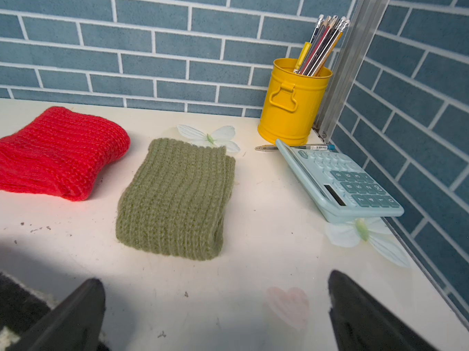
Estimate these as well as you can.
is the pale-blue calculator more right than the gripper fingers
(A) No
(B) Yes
B
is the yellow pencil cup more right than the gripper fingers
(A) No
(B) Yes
B
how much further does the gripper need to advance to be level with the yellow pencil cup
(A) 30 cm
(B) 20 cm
A
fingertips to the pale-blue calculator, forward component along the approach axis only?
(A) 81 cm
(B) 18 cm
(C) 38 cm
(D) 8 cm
B
